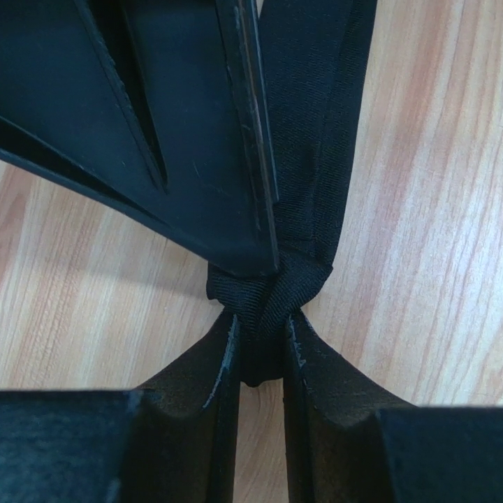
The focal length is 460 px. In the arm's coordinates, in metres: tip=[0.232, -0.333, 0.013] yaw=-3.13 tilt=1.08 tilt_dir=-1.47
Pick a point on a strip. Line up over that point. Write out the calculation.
Strip: at (311, 136)
Where the gripper would land: (264, 313)
Offset right in the image ~ 0.017 m
Offset up in the image ~ 0.062 m
Image right, in the arm's axes = (cos(yaw), sin(yaw)) = (cos(-3.13), sin(-3.13)) = (-1.000, -0.012)
Image up, in the arm's axes = (-sin(yaw), cos(yaw)) = (0.012, -1.000)
Move = offset right * image right + offset up * image up = 0.017 * (-1.000, -0.012) + 0.062 * (0.012, -1.000) = (-0.016, -0.062) m
New position = tip + move = (0.232, -0.333) + (-0.016, -0.062) = (0.216, -0.395) m
Distance to move = sqrt((-0.016)**2 + (-0.062)**2) = 0.064 m
Lined up before moving (within 0.02 m)? 0.064 >= 0.02, so no
